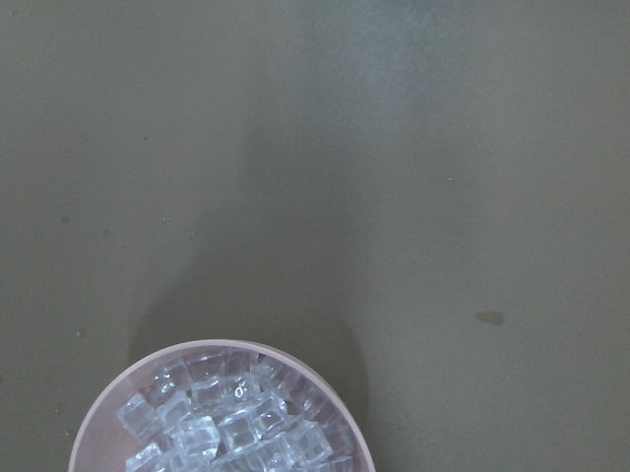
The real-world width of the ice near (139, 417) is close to 2.9 centimetres.
